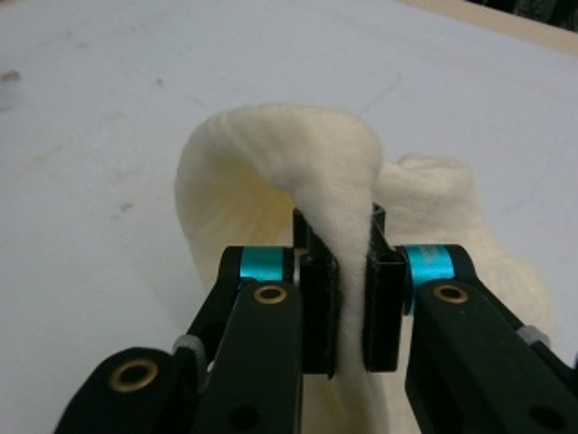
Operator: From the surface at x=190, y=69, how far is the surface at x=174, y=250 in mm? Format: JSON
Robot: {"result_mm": 200}
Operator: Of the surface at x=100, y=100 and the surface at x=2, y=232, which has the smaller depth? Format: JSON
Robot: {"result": "surface at x=2, y=232"}
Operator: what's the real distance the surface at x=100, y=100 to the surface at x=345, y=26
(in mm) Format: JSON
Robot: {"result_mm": 240}
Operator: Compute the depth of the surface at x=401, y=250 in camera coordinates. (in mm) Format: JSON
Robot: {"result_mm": 86}
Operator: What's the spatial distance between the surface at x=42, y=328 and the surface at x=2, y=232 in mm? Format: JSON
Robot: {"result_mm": 86}
